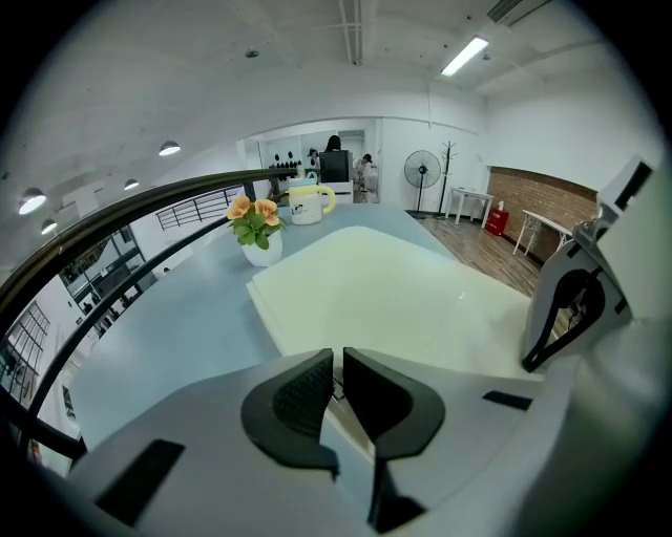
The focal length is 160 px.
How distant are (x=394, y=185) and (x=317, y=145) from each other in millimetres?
3066

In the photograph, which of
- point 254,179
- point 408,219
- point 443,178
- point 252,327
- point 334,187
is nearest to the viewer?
point 252,327

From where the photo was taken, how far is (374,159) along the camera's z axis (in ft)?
11.78

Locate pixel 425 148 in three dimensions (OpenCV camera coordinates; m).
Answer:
(1.951, -2.651, 2.643)

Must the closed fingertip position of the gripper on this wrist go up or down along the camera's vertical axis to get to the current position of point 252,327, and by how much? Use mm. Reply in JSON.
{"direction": "down", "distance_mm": 28}

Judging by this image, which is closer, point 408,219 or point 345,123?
point 408,219

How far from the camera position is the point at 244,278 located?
0.31 metres

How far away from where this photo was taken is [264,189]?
345.6cm

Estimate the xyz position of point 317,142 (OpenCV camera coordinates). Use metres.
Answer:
(-0.575, -4.171, 4.279)

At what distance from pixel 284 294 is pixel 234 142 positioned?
5.07m

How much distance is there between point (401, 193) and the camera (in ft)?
10.81

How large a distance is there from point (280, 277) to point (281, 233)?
372 millimetres

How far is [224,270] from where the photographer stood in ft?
1.12

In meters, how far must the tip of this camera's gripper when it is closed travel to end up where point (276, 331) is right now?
0.07

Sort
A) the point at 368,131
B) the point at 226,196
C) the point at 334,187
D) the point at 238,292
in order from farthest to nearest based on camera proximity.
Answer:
the point at 226,196 > the point at 368,131 > the point at 334,187 > the point at 238,292

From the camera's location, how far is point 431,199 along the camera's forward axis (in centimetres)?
317.6

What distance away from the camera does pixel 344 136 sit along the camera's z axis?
3.92 meters

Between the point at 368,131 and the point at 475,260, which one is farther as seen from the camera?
the point at 368,131

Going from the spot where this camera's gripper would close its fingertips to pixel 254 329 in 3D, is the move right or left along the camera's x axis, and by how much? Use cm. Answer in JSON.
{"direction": "left", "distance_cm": 12.1}

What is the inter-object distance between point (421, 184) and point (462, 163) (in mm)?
1157

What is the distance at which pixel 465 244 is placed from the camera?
208.7 centimetres

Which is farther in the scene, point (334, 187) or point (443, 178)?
point (443, 178)

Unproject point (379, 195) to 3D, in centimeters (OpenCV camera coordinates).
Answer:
(104.5, -178.5, 347.5)

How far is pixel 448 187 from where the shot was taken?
114.83 inches

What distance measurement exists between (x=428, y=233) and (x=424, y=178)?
3.52 meters

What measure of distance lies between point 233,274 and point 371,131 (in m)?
4.88

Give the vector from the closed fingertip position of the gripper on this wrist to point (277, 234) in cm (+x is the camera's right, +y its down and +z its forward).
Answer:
(-13.2, -13.2, 21.6)
